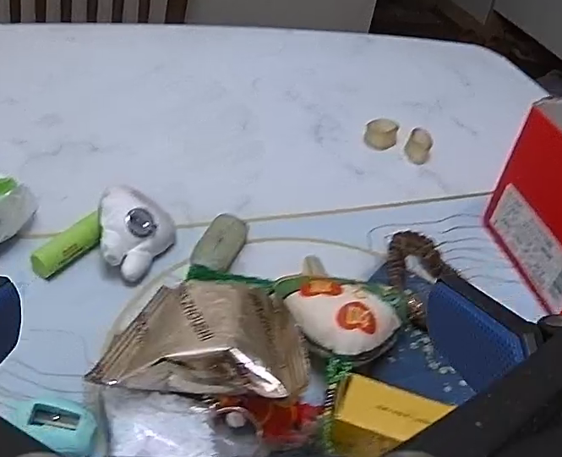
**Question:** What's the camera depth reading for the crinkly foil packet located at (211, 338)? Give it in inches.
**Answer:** 11.6 inches.

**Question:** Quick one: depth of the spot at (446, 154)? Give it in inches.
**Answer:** 21.9 inches.

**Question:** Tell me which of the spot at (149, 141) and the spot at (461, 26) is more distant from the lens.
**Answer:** The spot at (461, 26).

